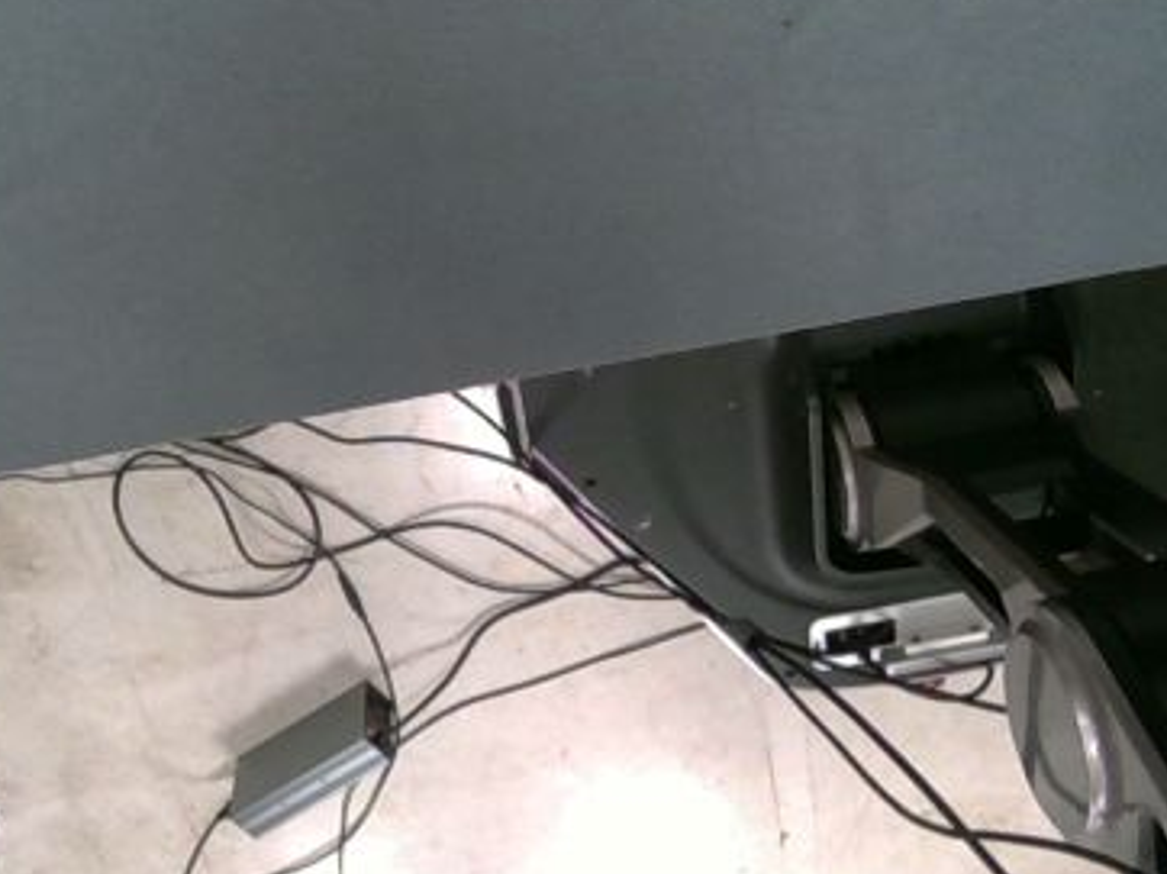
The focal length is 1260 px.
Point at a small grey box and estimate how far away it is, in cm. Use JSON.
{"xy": [336, 743], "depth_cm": 155.4}
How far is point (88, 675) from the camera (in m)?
1.546
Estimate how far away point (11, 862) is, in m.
1.730
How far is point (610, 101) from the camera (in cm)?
25.2
